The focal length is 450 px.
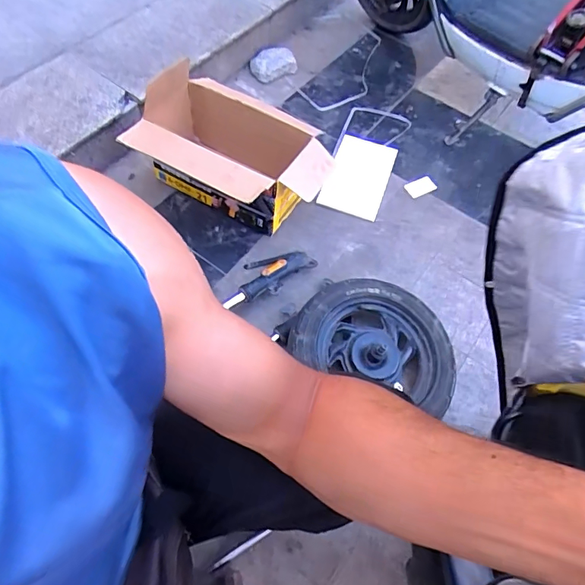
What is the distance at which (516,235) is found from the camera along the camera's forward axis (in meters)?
0.405

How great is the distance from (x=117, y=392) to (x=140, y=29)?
4.767ft

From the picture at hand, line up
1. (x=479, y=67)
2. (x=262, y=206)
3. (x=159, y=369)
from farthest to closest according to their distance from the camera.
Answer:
(x=479, y=67), (x=262, y=206), (x=159, y=369)

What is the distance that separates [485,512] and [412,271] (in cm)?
96.3

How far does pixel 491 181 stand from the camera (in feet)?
4.513

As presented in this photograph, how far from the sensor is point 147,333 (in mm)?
270

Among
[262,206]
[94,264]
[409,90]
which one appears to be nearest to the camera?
[94,264]

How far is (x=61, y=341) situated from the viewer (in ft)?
0.772

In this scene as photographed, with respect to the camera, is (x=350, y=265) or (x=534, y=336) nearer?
(x=534, y=336)

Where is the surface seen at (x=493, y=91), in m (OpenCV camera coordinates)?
(0.638, -0.638, 1.428)

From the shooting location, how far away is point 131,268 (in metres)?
0.249

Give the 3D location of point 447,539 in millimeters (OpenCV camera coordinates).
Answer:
(102, 161, 294)

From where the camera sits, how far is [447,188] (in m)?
1.453

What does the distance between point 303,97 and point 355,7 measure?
0.533 m

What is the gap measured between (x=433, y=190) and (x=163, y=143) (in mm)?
783

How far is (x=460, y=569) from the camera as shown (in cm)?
47.2

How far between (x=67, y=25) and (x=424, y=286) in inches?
50.25

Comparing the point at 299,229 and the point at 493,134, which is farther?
the point at 493,134

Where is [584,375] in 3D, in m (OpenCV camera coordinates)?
(0.204, 0.058, 0.314)

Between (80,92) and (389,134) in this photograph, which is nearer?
(80,92)

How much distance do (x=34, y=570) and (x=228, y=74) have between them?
1543 millimetres

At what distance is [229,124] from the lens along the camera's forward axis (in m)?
1.214

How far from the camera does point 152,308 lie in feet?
0.877
